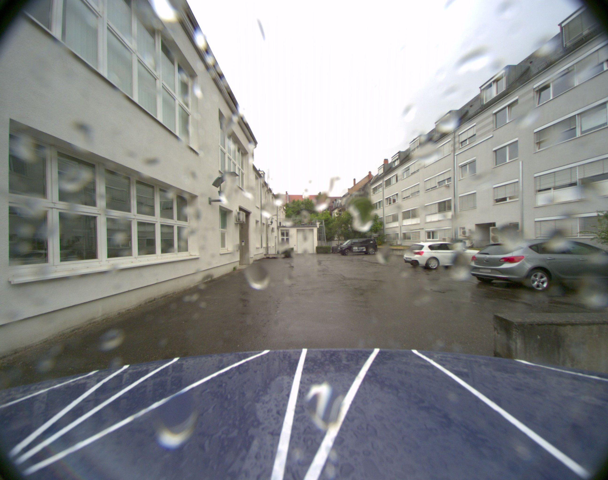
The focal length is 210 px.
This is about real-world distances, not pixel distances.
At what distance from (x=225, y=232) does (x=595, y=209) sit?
20265 millimetres

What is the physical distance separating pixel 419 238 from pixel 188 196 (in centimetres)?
2780

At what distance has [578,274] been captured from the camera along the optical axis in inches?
236

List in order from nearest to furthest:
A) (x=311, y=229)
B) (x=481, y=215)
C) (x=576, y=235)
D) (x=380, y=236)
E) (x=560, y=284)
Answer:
(x=560, y=284)
(x=576, y=235)
(x=481, y=215)
(x=311, y=229)
(x=380, y=236)

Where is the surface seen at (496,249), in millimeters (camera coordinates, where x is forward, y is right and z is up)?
(6944, 6219, -235)

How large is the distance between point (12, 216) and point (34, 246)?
489mm

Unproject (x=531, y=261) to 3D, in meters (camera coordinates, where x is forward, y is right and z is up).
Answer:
(6.02, 6.39, -0.55)

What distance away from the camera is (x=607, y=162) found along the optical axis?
11458mm

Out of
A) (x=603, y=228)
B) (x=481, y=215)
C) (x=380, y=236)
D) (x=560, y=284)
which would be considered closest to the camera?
(x=560, y=284)

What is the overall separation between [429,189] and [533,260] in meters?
23.9

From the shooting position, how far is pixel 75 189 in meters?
5.13

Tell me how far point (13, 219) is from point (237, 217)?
26.4 ft

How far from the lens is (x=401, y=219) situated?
31.7 meters

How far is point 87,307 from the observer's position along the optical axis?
3.74m

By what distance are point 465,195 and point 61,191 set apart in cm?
2644

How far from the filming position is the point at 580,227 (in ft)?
41.5

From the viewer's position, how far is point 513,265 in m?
6.15

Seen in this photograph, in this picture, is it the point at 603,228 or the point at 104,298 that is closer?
the point at 104,298

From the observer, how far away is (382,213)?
1490 inches

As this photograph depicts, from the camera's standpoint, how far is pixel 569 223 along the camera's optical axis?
13082 millimetres

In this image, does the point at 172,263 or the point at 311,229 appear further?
the point at 311,229

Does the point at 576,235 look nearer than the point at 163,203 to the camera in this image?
No

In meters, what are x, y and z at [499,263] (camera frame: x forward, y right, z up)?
(6.48, 5.88, -0.64)
